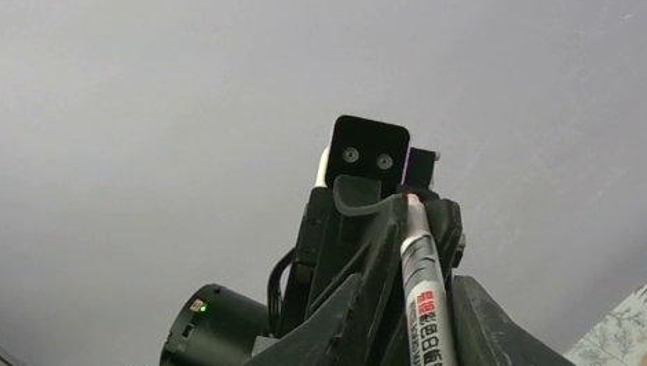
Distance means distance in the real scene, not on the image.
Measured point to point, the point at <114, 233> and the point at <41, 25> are 22.7 cm apart.
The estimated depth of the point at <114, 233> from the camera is 70.5 cm.
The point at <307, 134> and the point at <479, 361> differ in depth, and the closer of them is the point at <479, 361>.
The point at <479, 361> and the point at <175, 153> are 63.7 cm apart.
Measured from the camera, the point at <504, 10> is 69.1 cm away.
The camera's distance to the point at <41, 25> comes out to 66.5 cm.
